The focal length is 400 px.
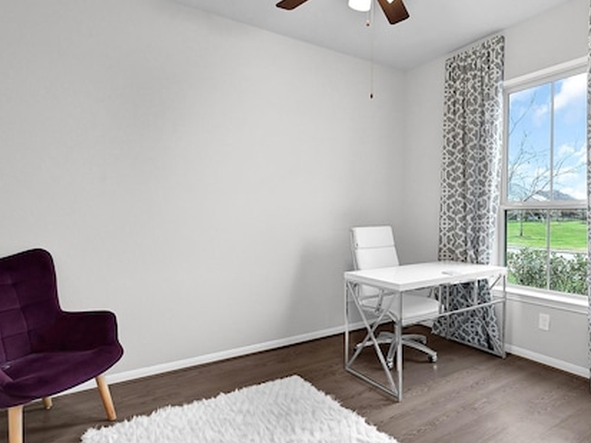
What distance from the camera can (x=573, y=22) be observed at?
2687 mm

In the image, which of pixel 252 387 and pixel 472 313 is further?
pixel 472 313

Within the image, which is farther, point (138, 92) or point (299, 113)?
point (299, 113)

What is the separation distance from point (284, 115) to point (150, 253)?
1566 mm

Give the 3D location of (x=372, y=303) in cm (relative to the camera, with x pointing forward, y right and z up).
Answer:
(322, 64, -67)

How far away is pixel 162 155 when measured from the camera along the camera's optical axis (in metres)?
3.06

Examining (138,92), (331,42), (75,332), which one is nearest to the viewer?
(75,332)

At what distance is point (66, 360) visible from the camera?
2.25 metres

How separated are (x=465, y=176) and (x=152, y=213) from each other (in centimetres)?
259

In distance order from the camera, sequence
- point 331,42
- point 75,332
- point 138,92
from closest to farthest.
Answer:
point 75,332 < point 138,92 < point 331,42

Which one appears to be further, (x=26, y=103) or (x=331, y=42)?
(x=331, y=42)

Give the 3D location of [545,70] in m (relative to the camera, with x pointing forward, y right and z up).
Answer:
(2.89, 1.94, 1.17)

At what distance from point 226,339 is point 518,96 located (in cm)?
321

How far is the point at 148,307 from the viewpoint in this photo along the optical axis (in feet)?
9.94

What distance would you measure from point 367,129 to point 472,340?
2241 millimetres

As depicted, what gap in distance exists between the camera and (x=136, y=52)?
117 inches

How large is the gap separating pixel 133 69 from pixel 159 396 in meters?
2.22

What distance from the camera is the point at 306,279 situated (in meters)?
3.68

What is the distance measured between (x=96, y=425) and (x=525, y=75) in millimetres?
3799

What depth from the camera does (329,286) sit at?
379 cm

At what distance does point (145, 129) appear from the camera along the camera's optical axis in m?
3.01

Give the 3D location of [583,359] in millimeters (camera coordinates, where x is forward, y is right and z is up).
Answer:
(2639, 2068, -994)

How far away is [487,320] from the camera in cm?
322
